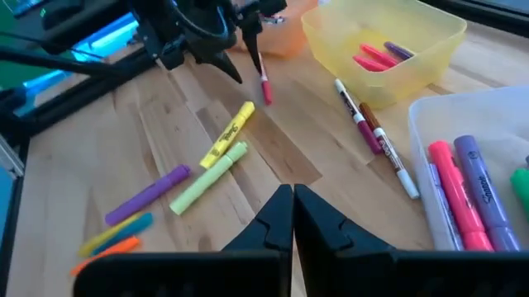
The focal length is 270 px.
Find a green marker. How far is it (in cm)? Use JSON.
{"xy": [180, 203], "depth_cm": 31.9}
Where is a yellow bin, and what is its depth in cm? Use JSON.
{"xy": [350, 23], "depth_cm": 43.1}
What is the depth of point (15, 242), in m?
0.38
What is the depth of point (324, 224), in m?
0.07
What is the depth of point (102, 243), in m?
0.33
